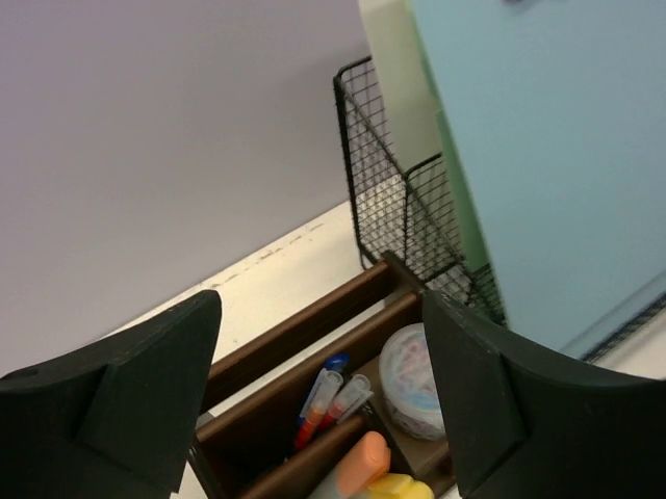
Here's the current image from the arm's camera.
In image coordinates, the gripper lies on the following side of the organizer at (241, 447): right.
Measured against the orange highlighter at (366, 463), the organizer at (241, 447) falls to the left in the image.
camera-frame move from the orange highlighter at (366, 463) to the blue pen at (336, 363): 0.7 in to the left, 2.0 in up and 1.1 in forward
